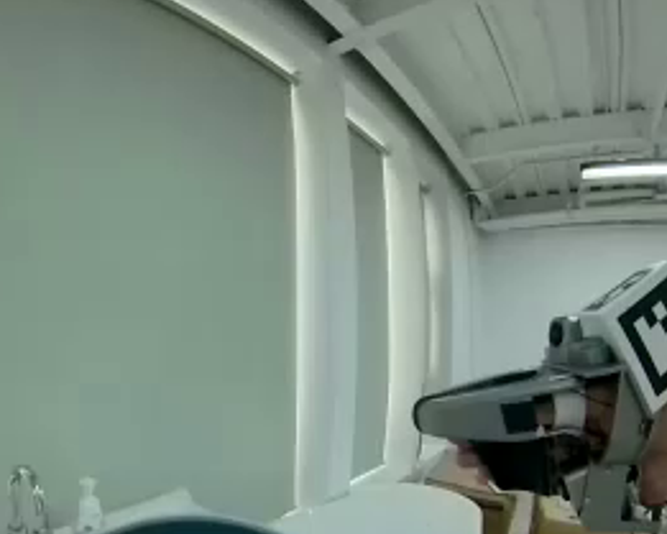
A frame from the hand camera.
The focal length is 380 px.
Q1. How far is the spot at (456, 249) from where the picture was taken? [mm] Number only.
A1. 3682

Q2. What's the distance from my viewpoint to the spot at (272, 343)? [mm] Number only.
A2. 1577

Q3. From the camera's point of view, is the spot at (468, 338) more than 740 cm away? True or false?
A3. false

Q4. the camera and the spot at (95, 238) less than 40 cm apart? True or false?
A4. false

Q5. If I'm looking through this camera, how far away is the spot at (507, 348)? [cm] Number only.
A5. 406

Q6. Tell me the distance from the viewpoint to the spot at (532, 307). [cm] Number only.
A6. 408

